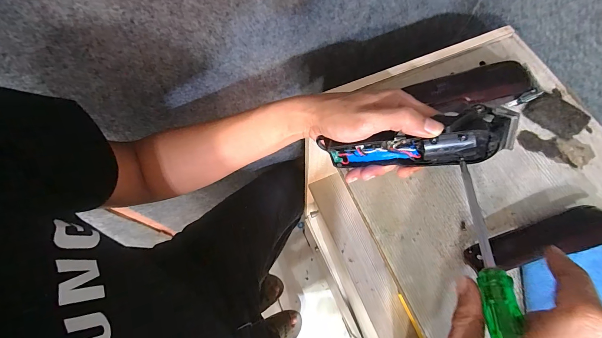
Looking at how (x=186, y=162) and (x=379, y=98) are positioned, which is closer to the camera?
(x=379, y=98)

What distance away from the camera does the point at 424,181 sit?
0.328 metres

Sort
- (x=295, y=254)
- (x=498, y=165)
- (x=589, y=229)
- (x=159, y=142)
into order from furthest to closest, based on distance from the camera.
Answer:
(x=295, y=254) > (x=159, y=142) > (x=498, y=165) > (x=589, y=229)

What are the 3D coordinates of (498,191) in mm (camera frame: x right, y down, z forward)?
(213, 24, 319)

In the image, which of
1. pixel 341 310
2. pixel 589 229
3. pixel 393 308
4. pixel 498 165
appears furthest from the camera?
pixel 341 310

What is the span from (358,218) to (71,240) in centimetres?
45.9

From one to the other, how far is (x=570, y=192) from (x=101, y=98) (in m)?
0.573

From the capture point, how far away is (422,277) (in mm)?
290

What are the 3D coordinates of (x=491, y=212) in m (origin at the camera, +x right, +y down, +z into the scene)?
(0.200, 0.046, 0.310)

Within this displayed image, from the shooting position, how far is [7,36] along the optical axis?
0.290 m

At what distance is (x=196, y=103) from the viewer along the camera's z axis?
48.4 cm

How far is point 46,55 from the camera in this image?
0.320 m

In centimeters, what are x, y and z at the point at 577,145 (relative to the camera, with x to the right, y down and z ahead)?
(31.2, -2.7, 33.2)

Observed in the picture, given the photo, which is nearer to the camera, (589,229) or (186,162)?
(589,229)

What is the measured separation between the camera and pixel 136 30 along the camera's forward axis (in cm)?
33.6

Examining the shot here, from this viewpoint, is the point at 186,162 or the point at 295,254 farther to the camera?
the point at 295,254

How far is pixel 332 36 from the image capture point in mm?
477

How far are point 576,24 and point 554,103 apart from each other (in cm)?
11.0

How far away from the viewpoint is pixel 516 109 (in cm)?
35.3

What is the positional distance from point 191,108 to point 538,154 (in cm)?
48.2

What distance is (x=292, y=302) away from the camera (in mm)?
1098

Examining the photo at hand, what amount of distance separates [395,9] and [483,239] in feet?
1.256

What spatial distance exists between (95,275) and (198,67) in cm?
29.6
